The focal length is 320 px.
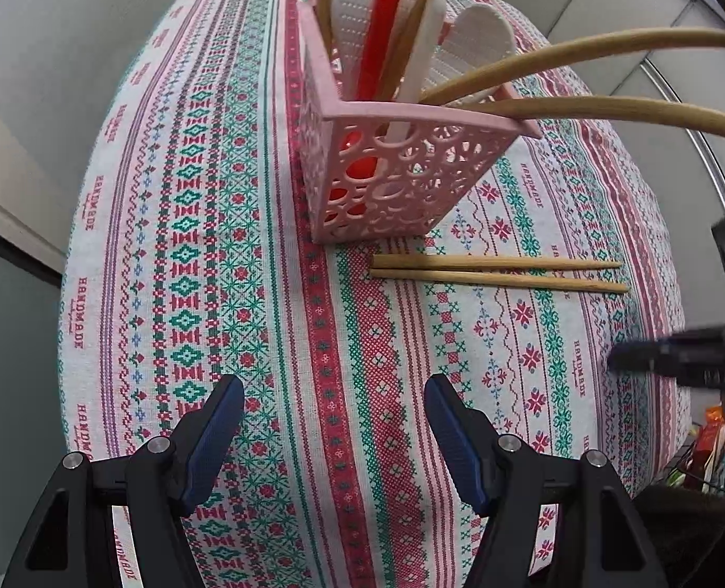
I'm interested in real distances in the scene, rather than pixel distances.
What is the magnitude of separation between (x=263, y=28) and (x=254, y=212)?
22.6 centimetres

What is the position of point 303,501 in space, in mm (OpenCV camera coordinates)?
(-27, 101, 131)

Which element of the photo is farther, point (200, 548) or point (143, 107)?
point (143, 107)

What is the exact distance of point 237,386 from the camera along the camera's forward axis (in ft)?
0.36

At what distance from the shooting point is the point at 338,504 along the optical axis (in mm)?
133

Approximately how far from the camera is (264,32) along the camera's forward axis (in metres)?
0.22

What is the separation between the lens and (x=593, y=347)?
19.5cm

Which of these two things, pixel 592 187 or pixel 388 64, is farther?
pixel 592 187

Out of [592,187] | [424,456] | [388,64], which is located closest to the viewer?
[388,64]

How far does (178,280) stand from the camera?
147mm

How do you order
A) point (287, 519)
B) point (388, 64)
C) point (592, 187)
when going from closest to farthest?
point (388, 64) → point (287, 519) → point (592, 187)

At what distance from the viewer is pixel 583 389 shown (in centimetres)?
18.5

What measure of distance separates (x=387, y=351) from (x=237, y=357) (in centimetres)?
7.5

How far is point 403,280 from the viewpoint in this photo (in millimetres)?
174

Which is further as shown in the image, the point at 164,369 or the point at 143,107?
the point at 143,107

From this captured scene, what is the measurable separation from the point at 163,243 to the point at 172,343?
56mm

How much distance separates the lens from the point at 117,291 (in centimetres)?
13.7

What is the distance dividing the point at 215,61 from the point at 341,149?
0.718 feet

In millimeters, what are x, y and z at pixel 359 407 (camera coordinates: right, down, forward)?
(-1, 55, 150)

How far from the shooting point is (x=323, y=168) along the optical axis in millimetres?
106

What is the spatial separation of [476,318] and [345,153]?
123 mm

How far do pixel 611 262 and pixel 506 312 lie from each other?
0.14 metres

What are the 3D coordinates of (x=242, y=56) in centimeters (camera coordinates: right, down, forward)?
(-9.7, -20.5, 20.6)
